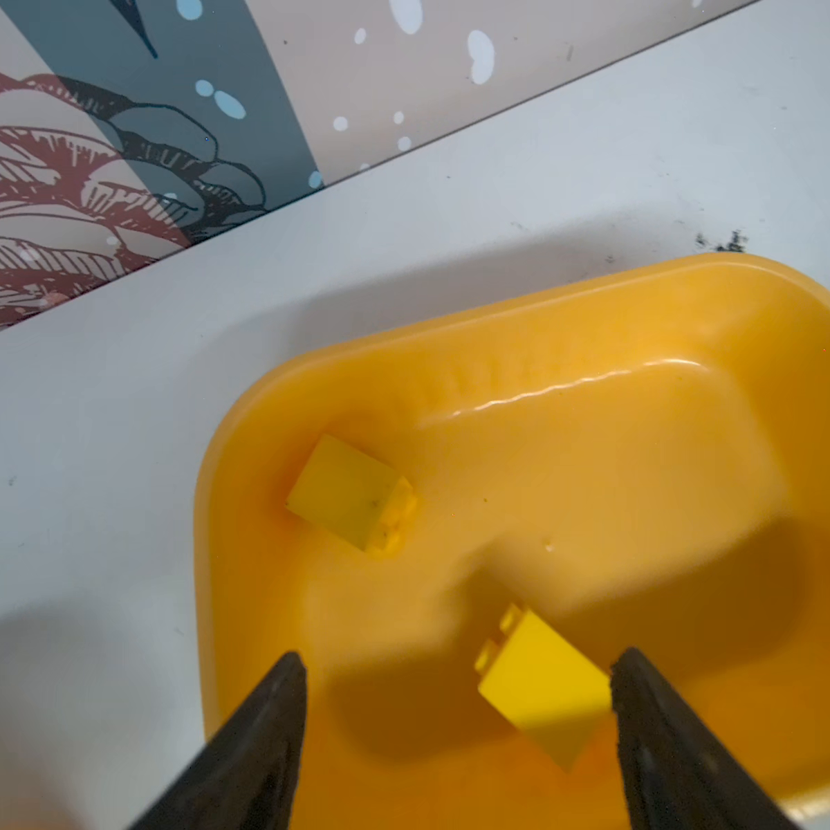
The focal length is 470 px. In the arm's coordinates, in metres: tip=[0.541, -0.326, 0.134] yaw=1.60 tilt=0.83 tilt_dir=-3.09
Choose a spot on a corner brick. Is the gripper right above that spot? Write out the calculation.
Corner brick: at (351, 495)
Spot straight below the gripper: (461, 635)
Error right in the image: about -0.043 m
Error up in the image: about 0.050 m
Image right, in the arm's axes = (cos(yaw), sin(yaw)) = (cos(1.60), sin(1.60)) = (-0.029, 1.000)
Image up, in the arm's axes = (-sin(yaw), cos(yaw)) = (-1.000, -0.029)
Move = error right * image right + error up * image up = -0.043 * (-0.029, 1.000) + 0.050 * (-1.000, -0.029) = (-0.049, -0.044) m
New position = tip + move = (0.541, -0.326) + (-0.049, -0.044) = (0.492, -0.370) m
Distance to move = sqrt((-0.049)^2 + (-0.044)^2) = 0.066 m
Lined up (within 0.02 m)? 0.066 >= 0.02, so no
